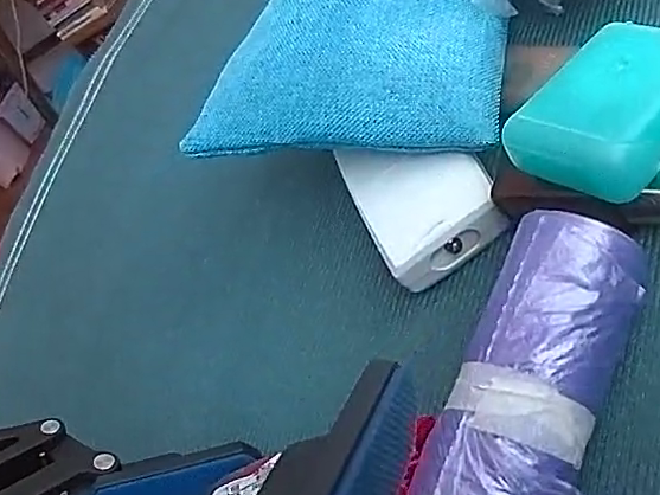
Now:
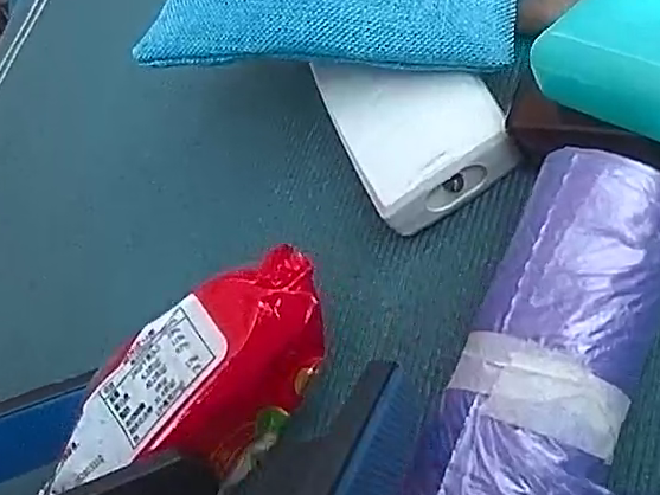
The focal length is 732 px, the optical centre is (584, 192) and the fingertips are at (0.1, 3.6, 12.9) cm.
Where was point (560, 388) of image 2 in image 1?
[531, 404]
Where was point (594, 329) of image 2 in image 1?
[558, 356]
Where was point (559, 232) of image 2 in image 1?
[528, 280]
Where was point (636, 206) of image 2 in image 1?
[591, 256]
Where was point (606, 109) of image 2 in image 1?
[564, 177]
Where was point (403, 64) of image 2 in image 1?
[406, 148]
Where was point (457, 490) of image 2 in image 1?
[450, 488]
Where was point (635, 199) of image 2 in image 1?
[590, 250]
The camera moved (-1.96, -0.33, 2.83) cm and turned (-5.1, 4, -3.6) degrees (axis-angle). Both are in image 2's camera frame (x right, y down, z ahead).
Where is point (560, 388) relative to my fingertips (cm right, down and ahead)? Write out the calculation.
Match in image 1: (531, 404)
Lens distortion: small
Corrected for the turn = (531, 404) rotated by (5.1, -4, 3.6) degrees = (470, 331)
Shift in x = 470 - 560 = -90 px
Pixels from centre = 470 - 584 = -114 px
Depth = (focal length × move right - pixels from centre × move ahead) / shift = (732 × (-1.96) - (-114) × 2.83) / (-90) = (-1434.72 - (-322.62)) / (-90) = -1112.1 / (-90) = 12.4 cm
Right of the camera = (x - centre x) × depth / focal length = (560 - 584) × 12.4 / 732 = -0.4 cm
Down from the camera = (y - centre y) × depth / focal length = (388 - 192) × 12.4 / 732 = 3.3 cm
From the fingertips = (right, down, depth) - fingertips = (-0.4, 3.3, 12.4) - (0.1, 3.6, 12.9) = (-0.5, -0.3, -0.5) cm
Between the fingers? yes
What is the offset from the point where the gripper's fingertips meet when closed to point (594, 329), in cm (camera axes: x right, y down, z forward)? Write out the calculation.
Match in image 1: (558, 356)
Lens distortion: small
Corrected for the turn = (558, 356) rotated by (5.1, -4, 3.6) degrees = (499, 286)
Shift in x = 499 - 594 = -95 px
Pixels from centre = 499 - 584 = -85 px
Depth = (focal length × move right - pixels from centre × move ahead) / shift = (732 × (-1.96) - (-85) × 2.83) / (-95) = (-1434.72 - (-240.55)) / (-95) = -1194.17 / (-95) = 12.6 cm
Right of the camera = (x - centre x) × depth / focal length = (594 - 584) × 12.6 / 732 = 0.2 cm
Down from the camera = (y - centre y) × depth / focal length = (329 - 192) × 12.6 / 732 = 2.4 cm
From the fingertips = (right, down, depth) - fingertips = (0.2, 2.4, 12.6) - (0.1, 3.6, 12.9) = (0.1, -1.2, -0.3) cm
Between the fingers? maybe
